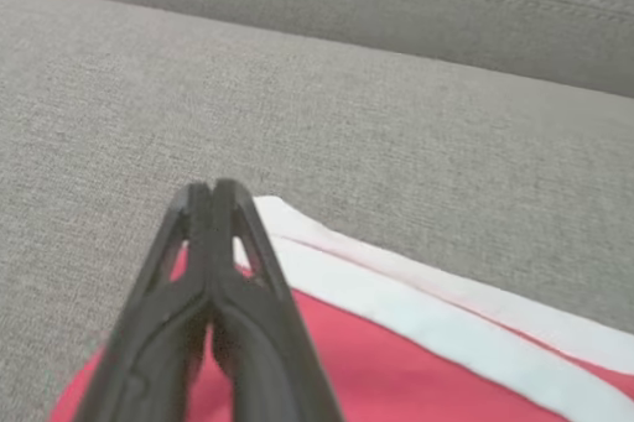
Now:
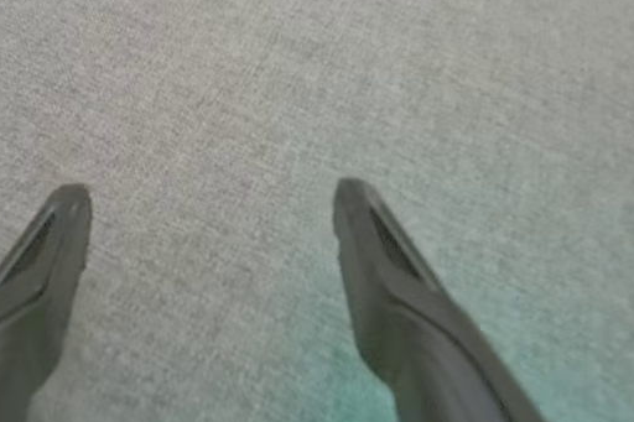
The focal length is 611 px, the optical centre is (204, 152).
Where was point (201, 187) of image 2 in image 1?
out of view
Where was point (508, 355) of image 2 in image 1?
out of view
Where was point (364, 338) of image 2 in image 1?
on the gripper
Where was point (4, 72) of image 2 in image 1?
out of view
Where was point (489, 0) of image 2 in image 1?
hidden
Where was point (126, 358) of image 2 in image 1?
out of view
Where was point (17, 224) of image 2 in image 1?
out of view
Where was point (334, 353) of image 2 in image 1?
out of view
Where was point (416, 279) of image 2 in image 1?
on the gripper
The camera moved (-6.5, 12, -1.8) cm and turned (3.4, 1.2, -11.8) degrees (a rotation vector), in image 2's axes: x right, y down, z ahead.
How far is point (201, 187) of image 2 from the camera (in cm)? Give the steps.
Match in image 1: out of view, so can't triangulate
Depth ≈ 12.5 cm
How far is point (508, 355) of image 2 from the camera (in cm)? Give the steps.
Match in image 1: out of view, so can't triangulate
Depth ≈ 11.0 cm
